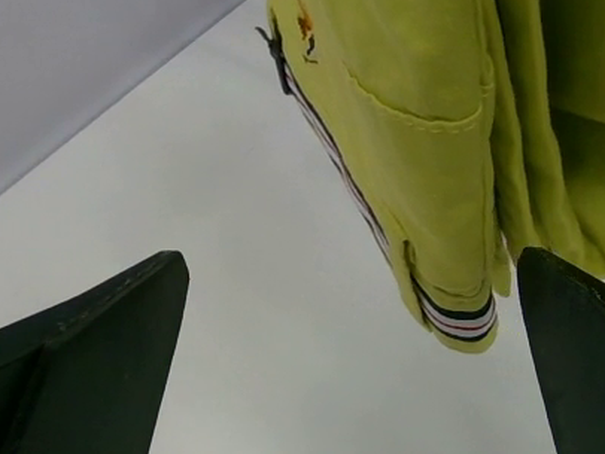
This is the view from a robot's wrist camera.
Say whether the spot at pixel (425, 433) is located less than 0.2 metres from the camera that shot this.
No
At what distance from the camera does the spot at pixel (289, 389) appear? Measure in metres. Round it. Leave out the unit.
0.37
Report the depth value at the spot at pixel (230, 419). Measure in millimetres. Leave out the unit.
374
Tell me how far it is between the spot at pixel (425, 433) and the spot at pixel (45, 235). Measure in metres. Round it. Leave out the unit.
0.37
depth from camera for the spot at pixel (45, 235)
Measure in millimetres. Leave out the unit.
522
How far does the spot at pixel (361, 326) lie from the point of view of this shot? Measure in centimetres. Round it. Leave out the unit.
38
